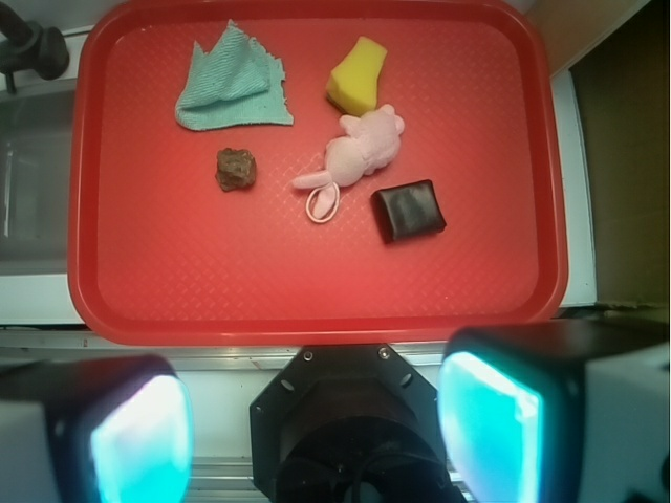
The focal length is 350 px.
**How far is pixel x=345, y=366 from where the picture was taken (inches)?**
10.6 inches.

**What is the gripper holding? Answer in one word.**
Nothing

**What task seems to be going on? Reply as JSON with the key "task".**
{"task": "picking objects from a tray"}

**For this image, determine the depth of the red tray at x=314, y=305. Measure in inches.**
Its depth is about 11.1 inches.

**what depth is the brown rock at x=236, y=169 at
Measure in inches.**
It's 10.5 inches away.

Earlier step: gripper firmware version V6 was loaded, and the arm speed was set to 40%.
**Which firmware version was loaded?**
Version V6

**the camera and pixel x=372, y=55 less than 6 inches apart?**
Nope.

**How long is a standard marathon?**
A standard marathon is about 42.2 kilometres long.

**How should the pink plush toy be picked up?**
Gently, by its soft body.

